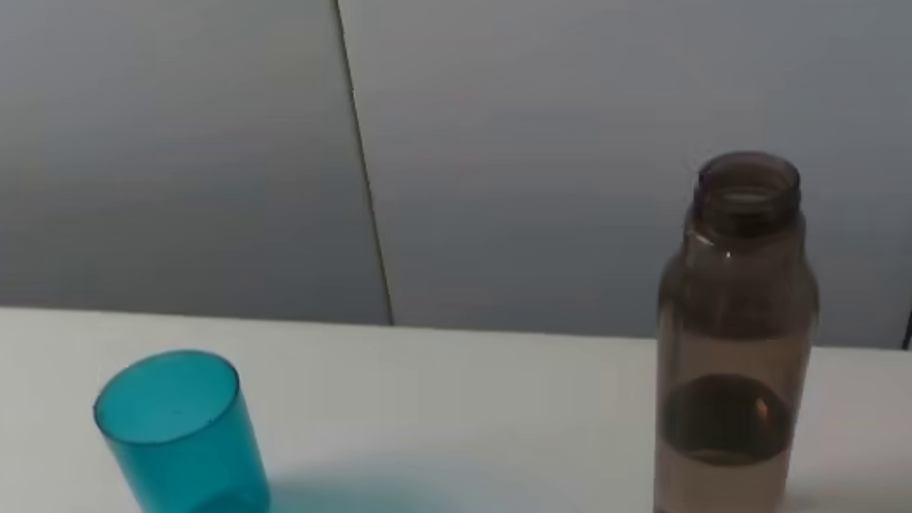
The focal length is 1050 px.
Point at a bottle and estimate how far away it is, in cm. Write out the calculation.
Pixel: (737, 292)
Opposite edges: (659, 362), (805, 366)
Span in pixels = sqrt((805 - 659)^2 + (366 - 362)^2) = 146 px
Real span ≈ 6.0 cm
Distance from the camera = focal length * real span / span in pixels = 1050 * 6.0 / 146 = 43.2 cm
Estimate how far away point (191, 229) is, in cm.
85.1
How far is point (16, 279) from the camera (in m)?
0.91
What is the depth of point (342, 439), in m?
0.62
